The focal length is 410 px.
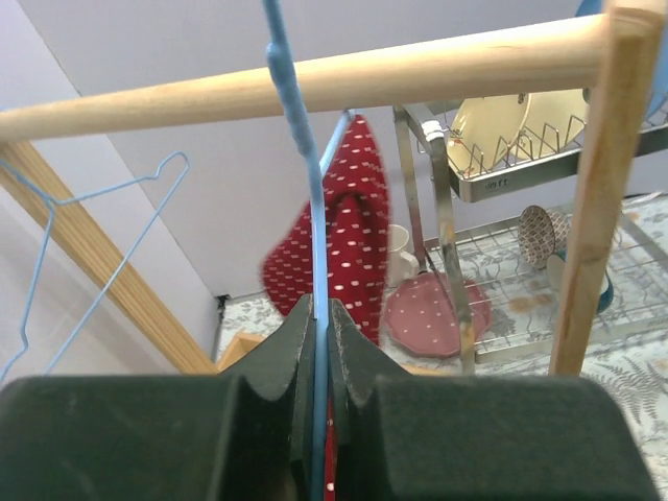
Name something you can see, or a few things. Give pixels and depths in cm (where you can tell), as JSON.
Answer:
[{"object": "blue wire hanger", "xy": [303, 146]}, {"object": "rail", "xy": [438, 63], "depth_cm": 18.8}, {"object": "skirt", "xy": [350, 230]}]

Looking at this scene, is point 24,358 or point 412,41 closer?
point 24,358

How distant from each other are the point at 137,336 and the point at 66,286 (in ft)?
0.508

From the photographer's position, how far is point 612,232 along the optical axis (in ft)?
0.674

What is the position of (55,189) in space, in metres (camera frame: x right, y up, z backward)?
(-0.299, 0.072, -0.448)

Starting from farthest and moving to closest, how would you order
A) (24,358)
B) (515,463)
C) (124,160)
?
(124,160) > (24,358) > (515,463)

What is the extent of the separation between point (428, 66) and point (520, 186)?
31.4cm

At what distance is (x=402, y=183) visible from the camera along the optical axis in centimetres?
83.7

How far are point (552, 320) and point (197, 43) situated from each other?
0.742 m

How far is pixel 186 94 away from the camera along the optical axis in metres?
0.257

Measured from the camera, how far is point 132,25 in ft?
1.993

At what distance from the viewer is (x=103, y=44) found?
0.620m

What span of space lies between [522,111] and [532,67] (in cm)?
35.9

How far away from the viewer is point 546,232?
69.9cm

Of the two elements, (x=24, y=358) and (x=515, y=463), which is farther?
(x=24, y=358)

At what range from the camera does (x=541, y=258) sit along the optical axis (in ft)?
2.373

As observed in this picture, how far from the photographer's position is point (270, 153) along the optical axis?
774 mm

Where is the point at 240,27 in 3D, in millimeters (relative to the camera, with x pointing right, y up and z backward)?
(-131, 348, -624)
